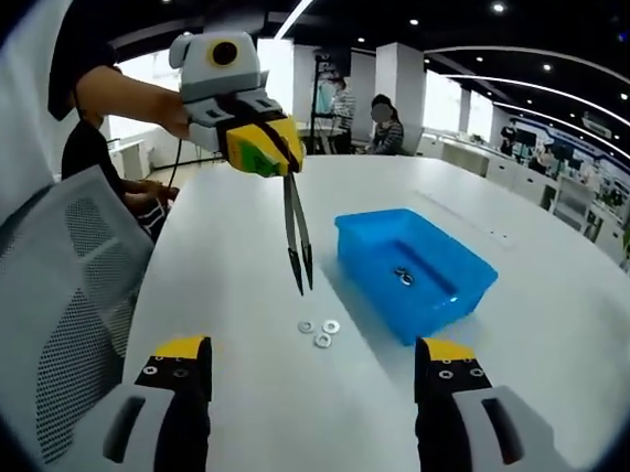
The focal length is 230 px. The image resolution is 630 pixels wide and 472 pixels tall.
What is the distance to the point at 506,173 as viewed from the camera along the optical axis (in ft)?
5.94

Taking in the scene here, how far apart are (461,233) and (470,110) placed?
6.59 metres

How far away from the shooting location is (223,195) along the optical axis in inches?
18.81

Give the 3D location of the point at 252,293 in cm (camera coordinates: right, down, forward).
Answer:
(-6.6, 6.0, 23.3)

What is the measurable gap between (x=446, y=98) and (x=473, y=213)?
5.77 m

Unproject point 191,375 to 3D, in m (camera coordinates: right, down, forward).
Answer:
(-0.043, 0.048, 0.061)

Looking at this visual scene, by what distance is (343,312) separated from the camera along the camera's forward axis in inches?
8.52

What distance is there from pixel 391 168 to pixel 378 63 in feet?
14.60

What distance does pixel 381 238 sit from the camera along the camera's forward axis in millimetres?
313

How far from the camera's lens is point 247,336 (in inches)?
7.28

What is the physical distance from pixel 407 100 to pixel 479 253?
448.9cm

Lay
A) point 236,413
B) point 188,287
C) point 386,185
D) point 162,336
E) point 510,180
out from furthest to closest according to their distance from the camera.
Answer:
point 510,180, point 386,185, point 188,287, point 162,336, point 236,413

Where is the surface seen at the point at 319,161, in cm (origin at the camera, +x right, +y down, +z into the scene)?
(1.5, -26.3, 79.7)

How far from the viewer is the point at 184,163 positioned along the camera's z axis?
12.556ft

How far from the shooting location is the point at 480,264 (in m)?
0.20

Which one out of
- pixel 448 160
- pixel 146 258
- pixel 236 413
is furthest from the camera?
pixel 448 160

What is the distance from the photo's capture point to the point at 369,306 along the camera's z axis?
0.22 meters

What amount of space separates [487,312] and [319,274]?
207 millimetres

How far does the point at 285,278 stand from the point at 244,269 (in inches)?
2.04

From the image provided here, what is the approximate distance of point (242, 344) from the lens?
0.580ft

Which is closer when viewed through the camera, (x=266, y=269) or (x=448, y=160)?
(x=266, y=269)

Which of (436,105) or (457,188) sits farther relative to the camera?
(436,105)

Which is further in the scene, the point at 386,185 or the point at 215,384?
the point at 386,185
